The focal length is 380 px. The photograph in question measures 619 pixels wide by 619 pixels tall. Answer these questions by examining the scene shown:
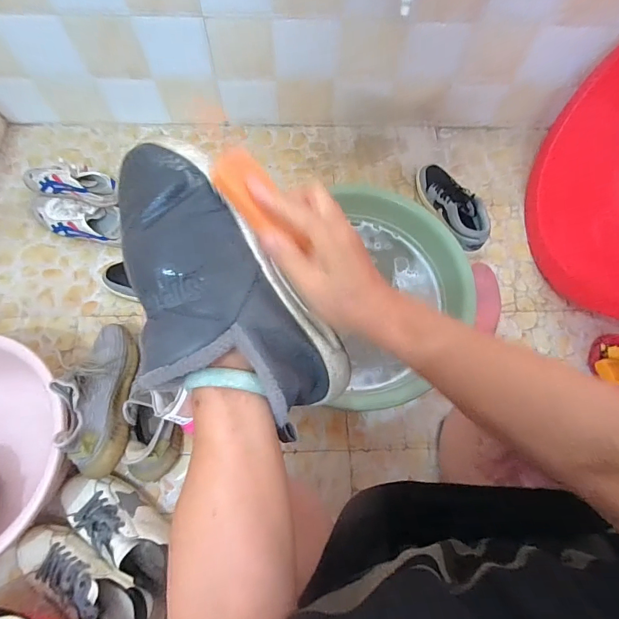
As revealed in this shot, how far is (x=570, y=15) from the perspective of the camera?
30.30 inches

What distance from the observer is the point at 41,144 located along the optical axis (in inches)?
38.91

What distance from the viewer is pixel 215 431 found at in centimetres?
28.0

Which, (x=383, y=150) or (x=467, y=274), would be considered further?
(x=383, y=150)

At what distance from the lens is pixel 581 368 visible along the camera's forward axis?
0.848 metres

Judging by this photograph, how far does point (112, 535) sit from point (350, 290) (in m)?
0.631

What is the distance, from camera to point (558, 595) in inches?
11.53

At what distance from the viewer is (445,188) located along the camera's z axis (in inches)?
34.55

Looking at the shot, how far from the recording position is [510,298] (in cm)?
88.0

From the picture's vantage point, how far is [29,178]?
87.9 centimetres

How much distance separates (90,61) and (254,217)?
2.911ft

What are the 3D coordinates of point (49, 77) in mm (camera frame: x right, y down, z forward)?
(-622, -555, 904)

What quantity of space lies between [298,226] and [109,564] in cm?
65.3

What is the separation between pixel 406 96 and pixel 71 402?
997 millimetres

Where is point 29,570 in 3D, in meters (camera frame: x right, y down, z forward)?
(-0.472, 0.441, 0.637)

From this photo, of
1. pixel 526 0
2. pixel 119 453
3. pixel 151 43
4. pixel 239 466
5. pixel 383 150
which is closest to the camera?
pixel 239 466

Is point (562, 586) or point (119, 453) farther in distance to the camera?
point (119, 453)

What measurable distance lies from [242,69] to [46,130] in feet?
1.835

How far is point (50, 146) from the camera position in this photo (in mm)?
994

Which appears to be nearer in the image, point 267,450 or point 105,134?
point 267,450

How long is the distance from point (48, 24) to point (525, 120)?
1.144 meters

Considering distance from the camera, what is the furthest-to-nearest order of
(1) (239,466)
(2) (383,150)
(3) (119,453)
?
(2) (383,150), (3) (119,453), (1) (239,466)

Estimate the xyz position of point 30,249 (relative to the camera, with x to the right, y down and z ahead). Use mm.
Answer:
(-671, -144, 908)
